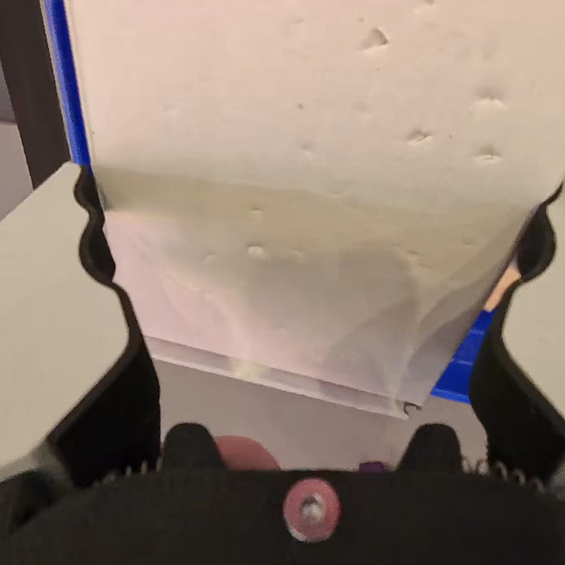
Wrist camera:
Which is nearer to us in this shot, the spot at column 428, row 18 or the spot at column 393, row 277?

the spot at column 428, row 18

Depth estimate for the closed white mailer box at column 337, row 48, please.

7.8 cm

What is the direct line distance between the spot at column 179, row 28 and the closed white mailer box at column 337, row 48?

3.0 cm

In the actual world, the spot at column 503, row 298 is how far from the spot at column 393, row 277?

4.3 cm

